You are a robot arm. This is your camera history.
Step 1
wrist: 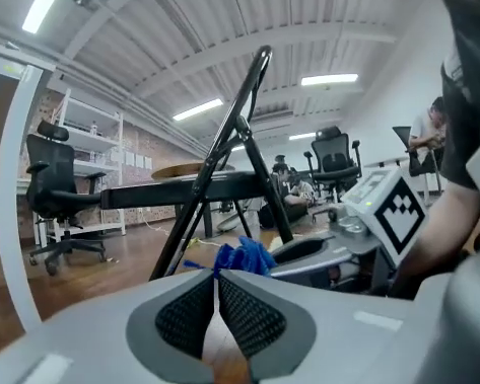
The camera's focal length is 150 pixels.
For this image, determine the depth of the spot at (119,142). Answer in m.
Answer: 1.89 meters.
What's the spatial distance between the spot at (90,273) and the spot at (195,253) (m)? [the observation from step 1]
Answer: 0.72 meters.
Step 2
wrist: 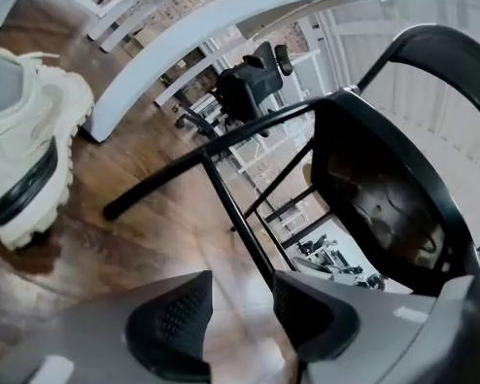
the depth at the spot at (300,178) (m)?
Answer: 3.85 meters.
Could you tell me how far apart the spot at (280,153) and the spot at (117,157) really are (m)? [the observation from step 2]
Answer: 3.21 meters.
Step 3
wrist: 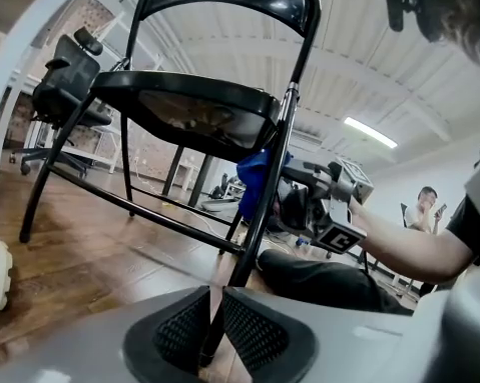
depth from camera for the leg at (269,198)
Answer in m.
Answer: 0.19 meters.
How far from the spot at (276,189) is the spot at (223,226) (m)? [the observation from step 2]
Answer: 3.42 meters.
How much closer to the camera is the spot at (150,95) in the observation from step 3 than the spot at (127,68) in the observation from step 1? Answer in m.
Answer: 1.63 meters.
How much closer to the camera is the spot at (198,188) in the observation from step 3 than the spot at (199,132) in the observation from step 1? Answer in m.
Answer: 3.46 meters.
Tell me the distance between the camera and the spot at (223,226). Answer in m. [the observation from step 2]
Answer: 0.54 meters.
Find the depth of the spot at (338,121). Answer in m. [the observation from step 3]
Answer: 3.57 meters.
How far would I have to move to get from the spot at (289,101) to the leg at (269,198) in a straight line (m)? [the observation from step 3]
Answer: 0.21 meters.
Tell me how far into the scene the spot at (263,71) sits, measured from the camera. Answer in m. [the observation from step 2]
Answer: 1.17 meters.
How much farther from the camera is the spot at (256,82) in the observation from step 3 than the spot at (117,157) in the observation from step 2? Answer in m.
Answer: 3.00 meters.
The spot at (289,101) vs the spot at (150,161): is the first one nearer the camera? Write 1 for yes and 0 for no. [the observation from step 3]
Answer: 1
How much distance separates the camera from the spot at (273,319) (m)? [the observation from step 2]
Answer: 0.37 meters.
